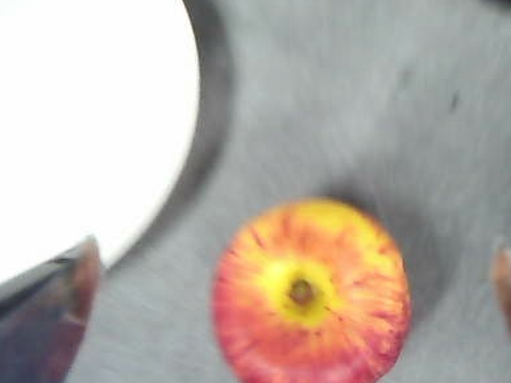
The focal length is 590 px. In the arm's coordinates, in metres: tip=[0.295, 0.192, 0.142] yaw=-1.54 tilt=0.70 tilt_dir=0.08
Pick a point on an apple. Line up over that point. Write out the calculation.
Apple: at (311, 300)
Going straight down, the gripper lands at: (305, 281)
Gap right in the image ≈ 0.002 m
Gap up in the image ≈ -0.006 m
Image right, in the arm's axes = (cos(yaw), sin(yaw)) = (cos(-1.54), sin(-1.54)) = (0.031, -1.000)
Image up, in the arm's axes = (-sin(yaw), cos(yaw)) = (1.000, 0.031)
Move = gap right × image right + gap up × image up = 0.002 × (0.031, -1.000) + (-0.006) × (1.000, 0.031) = (-0.006, -0.002) m
Target = tip + move = (0.295, 0.192) + (-0.006, -0.002) = (0.289, 0.190) m
Distance to move = √((-0.006)² + (-0.002)²) = 0.006 m
Lined up before the move (within 0.02 m)? 0.006 < 0.02, so yes
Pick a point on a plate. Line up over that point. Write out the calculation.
Plate: at (15, 90)
Going straight down, the gripper lands at: (305, 281)
Gap right in the image ≈ -0.138 m
Gap up in the image ≈ 0.092 m
Image right, in the arm's axes = (cos(yaw), sin(yaw)) = (cos(-1.54), sin(-1.54)) = (0.031, -1.000)
Image up, in the arm's axes = (-sin(yaw), cos(yaw)) = (1.000, 0.031)
Move = gap right × image right + gap up × image up = -0.138 × (0.031, -1.000) + 0.092 × (1.000, 0.031) = (0.088, 0.141) m
Target = tip + move = (0.295, 0.192) + (0.088, 0.141) = (0.383, 0.333) m
Distance to move = √(0.088² + 0.141²) = 0.166 m
Lined up before the move (within 0.02 m)? 0.166 ≥ 0.02, so no
